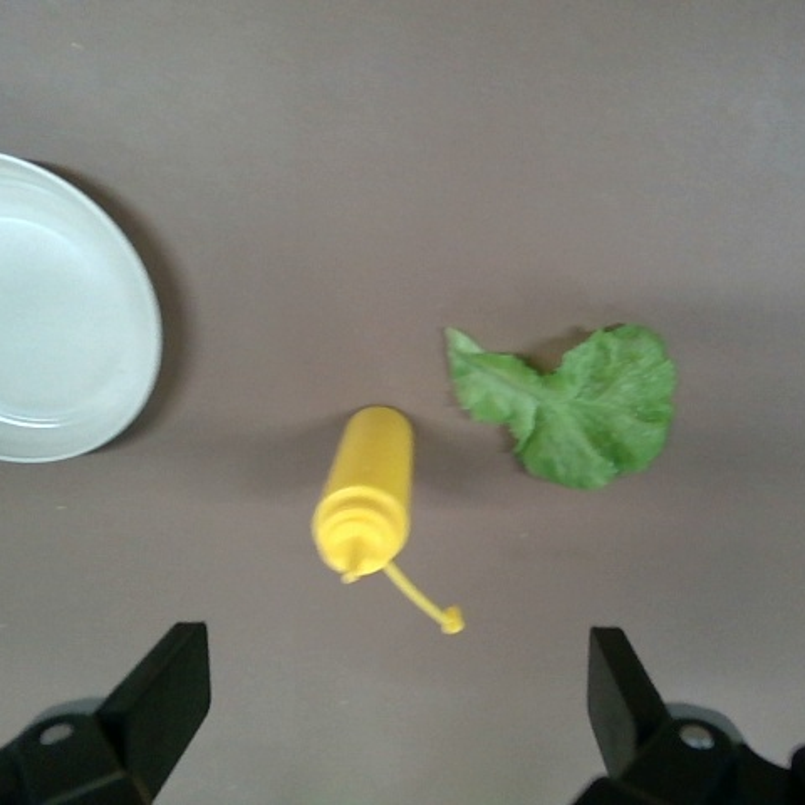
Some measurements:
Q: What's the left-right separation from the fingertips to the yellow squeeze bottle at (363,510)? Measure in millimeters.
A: Left 29 millimeters.
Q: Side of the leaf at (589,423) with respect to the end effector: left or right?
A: Right.
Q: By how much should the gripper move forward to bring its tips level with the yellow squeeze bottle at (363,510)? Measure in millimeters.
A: Approximately 156 millimeters.
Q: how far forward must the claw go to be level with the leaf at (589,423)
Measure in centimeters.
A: Approximately 28.8 centimeters.
